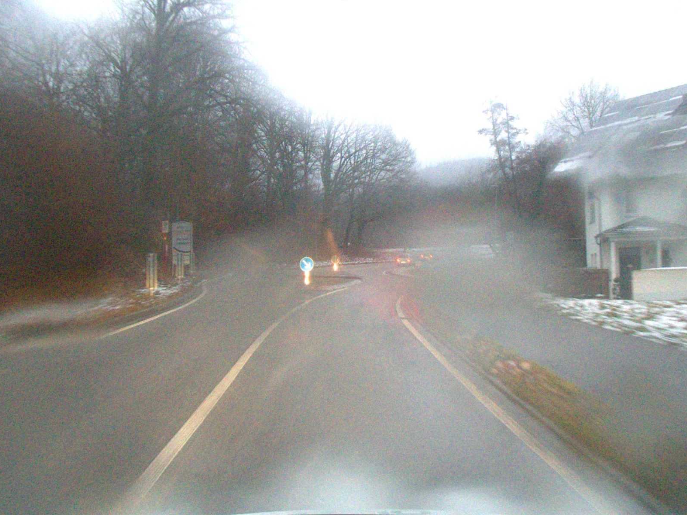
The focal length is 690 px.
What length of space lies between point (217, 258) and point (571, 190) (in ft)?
100

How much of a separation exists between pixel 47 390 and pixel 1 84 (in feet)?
31.4

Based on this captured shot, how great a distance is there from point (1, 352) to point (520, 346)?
7.71 metres

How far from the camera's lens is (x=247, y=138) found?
33506 millimetres

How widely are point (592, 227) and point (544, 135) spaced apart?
76.4ft

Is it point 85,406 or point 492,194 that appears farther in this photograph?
point 492,194

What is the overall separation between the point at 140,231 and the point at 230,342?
25290 millimetres

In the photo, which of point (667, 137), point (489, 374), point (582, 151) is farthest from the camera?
point (582, 151)

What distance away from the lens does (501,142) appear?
186 ft

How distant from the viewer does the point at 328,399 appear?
7570mm

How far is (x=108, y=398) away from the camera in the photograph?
7402mm

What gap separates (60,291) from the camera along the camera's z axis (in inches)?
725

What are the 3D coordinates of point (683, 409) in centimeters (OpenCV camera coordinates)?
(321, 137, 657)

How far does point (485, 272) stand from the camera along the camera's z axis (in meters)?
48.1

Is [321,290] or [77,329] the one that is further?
[321,290]

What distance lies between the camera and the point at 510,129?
194ft

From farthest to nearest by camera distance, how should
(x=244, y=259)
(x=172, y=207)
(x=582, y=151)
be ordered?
(x=244, y=259), (x=172, y=207), (x=582, y=151)

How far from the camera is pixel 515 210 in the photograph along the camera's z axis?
58816 millimetres

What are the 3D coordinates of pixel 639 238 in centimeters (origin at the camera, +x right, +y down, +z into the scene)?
(1540, -92, 3606)

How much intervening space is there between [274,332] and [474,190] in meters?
61.8

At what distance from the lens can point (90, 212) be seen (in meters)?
20.1

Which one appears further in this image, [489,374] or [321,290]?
[321,290]

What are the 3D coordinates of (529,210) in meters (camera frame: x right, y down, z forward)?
(15.14, -3.68, 56.47)
